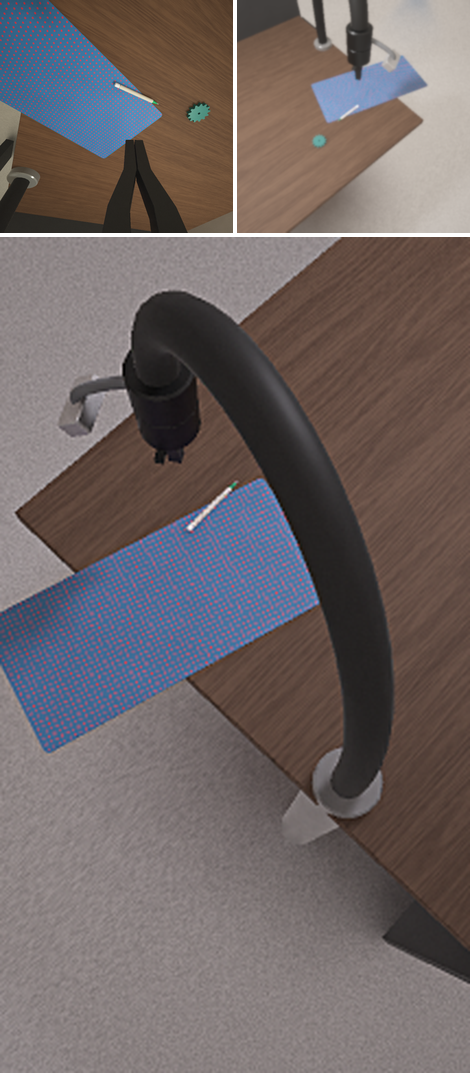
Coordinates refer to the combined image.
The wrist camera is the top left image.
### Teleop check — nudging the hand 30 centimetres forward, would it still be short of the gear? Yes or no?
no

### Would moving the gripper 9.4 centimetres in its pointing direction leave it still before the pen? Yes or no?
yes

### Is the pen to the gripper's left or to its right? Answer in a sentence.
To reach the pen, the hand has to go right.

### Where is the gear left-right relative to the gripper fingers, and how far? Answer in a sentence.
To be in line with the gear, the fingertips should slide 17.1 centimetres to the right.

